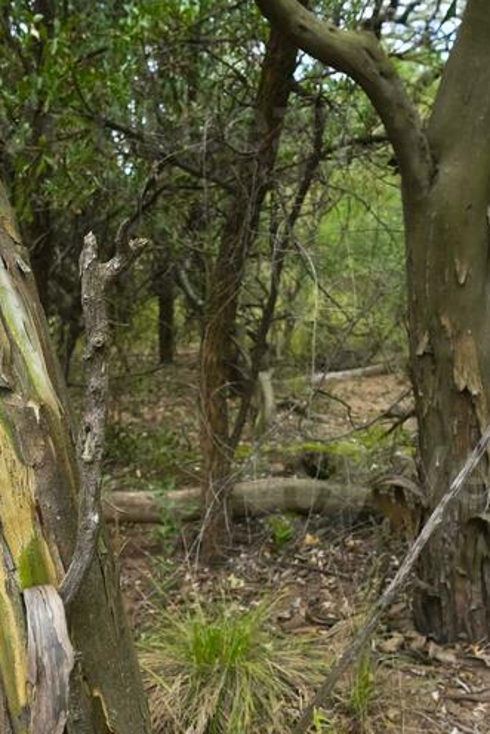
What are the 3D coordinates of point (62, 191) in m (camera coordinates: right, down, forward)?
(-0.89, -0.83, 3.85)

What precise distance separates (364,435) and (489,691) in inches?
69.9

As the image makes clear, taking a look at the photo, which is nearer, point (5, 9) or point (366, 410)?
point (5, 9)

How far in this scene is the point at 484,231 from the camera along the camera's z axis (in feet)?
9.47

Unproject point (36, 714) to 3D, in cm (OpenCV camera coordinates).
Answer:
(-37, 62, 127)

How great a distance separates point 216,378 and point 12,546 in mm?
2435

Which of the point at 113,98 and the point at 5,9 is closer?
the point at 113,98

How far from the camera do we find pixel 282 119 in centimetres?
353

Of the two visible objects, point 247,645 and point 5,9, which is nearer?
point 247,645

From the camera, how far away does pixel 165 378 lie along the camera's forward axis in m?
6.02

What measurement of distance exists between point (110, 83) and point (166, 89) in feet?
1.54

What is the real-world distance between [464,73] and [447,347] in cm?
88

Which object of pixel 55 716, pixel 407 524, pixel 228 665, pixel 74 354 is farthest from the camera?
pixel 74 354

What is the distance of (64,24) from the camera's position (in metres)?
3.79

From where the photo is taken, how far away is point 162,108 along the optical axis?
12.7 ft

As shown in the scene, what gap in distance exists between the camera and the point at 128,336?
16.5 ft

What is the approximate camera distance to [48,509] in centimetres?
136

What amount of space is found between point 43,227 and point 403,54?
2.28 metres

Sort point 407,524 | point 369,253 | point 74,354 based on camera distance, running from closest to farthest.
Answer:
1. point 407,524
2. point 369,253
3. point 74,354

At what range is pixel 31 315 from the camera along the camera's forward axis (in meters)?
1.47

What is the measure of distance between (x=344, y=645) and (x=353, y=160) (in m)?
2.32

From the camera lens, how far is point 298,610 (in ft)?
10.9

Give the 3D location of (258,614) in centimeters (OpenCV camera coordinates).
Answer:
(5, 96, 287)
